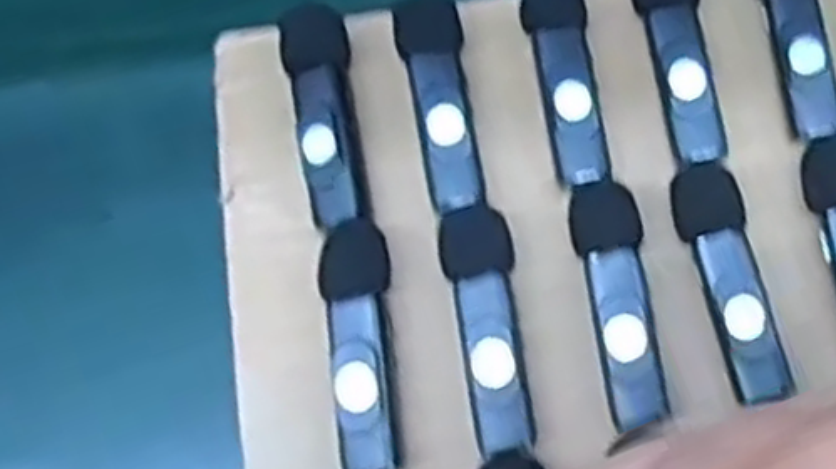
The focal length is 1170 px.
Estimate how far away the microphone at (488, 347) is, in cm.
30.7
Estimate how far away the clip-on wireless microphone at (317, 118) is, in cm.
32.6
